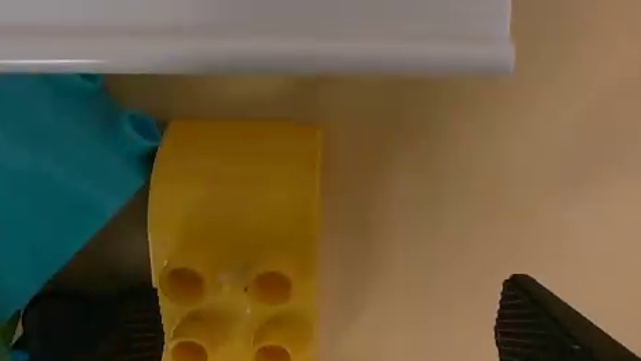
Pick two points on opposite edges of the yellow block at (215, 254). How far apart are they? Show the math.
Physical size ≈ 3.1 cm
Opposite edges: (151, 252), (316, 259)
Size in the image = √((316 − 151)² + (259 − 252)²) = 165 px
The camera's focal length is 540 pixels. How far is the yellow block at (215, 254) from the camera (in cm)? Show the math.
Depth = focal length × physical size / size in the image = 540 × 3.1 / 165 = 10.1 cm
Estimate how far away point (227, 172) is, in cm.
10.0
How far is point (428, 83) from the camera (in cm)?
11.1
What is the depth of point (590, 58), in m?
0.107
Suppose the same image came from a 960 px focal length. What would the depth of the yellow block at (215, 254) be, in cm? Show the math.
Depth = focal length × physical size / size in the image = 960 × 3.1 / 165 = 18.0 cm
